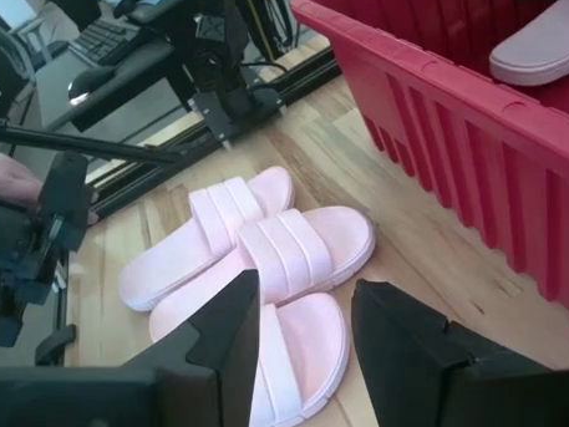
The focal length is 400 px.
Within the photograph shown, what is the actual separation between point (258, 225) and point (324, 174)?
14.1cm

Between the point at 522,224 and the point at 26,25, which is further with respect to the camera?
the point at 26,25

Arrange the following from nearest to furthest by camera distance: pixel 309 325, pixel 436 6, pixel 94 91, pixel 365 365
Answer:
pixel 365 365
pixel 309 325
pixel 436 6
pixel 94 91

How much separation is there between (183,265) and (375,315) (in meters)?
0.41

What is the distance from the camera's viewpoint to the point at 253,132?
0.66 metres

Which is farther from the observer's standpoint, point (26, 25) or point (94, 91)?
point (26, 25)

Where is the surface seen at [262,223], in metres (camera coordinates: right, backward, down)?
(-0.024, -0.427, 0.011)

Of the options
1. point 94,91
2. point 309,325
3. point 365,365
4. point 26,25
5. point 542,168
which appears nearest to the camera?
point 365,365

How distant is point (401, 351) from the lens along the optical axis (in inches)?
2.90

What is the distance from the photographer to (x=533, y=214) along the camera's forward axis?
263 millimetres

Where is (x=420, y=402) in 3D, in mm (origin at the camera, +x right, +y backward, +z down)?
(23, -68, 32)

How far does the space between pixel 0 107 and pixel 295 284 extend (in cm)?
409.9

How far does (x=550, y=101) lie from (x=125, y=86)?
0.82 metres

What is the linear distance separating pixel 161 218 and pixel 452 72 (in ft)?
1.53

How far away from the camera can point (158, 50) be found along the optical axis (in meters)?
0.94

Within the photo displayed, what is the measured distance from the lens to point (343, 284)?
403mm

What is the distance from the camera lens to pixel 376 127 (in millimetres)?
469

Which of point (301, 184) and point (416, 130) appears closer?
point (416, 130)

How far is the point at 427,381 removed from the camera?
2.57 inches

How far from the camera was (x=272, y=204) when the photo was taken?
48.0cm

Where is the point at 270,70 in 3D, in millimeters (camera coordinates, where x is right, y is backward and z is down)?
(-26, -745, -265)

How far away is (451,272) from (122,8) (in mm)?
1055

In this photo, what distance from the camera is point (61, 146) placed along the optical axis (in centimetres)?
57.1
